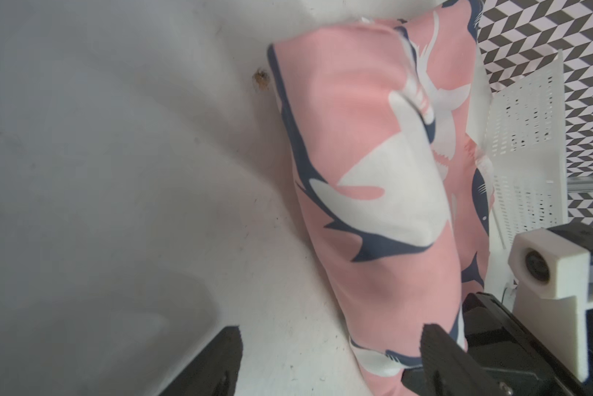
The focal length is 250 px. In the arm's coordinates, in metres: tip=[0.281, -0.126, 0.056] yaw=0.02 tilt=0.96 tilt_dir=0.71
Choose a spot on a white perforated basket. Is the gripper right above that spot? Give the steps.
White perforated basket: pixel (524, 142)
Where the gripper would land: (254, 300)
Error right in the picture ≈ 0.420 m
Error up in the picture ≈ 0.133 m
Picture right, in the arm's axes = (cos(yaw), sin(yaw)) = (cos(0.02), sin(0.02)) = (1.000, 0.020)
Picture up, in the arm's axes = (-sin(yaw), cos(yaw)) = (-0.020, 1.000)
Move = error right × picture right + error up × picture up = 0.420 × (1.000, 0.020) + 0.133 × (-0.020, 1.000) = (0.417, 0.141) m
Target = tip + move = (0.281, -0.126) + (0.417, 0.141) = (0.698, 0.015) m
Distance to move = √(0.417² + 0.141²) = 0.440 m
Lined up (within 0.02 m)? 0.440 ≥ 0.02, so no
